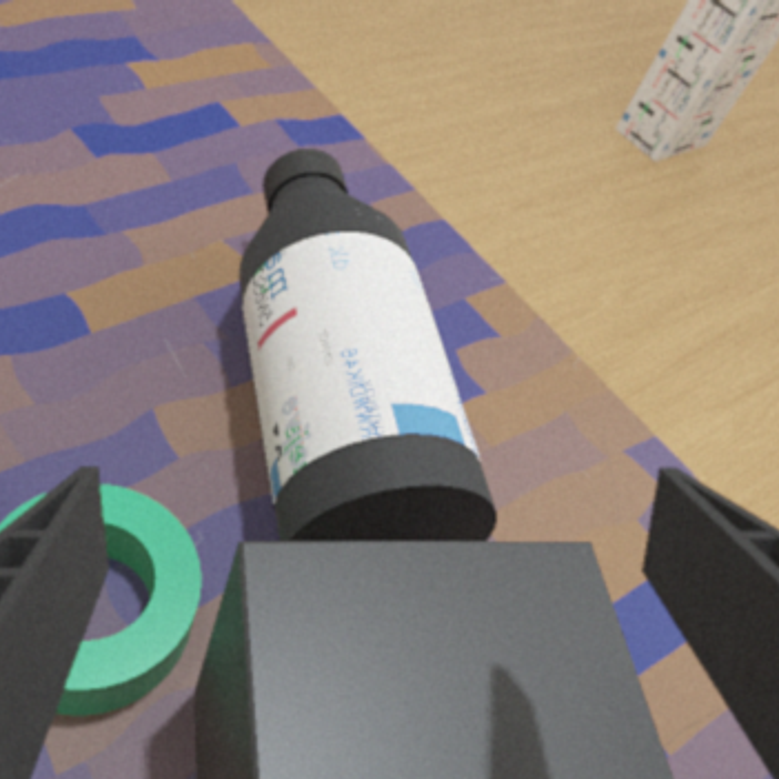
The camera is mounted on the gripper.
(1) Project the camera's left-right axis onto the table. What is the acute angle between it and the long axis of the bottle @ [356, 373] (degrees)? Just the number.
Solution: 77
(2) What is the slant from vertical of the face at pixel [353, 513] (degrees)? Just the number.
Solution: 0
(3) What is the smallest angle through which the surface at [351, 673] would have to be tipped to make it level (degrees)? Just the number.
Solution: 0
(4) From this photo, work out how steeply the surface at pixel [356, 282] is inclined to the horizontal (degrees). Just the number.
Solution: 7
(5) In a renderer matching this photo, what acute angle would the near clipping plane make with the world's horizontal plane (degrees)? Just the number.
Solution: 43
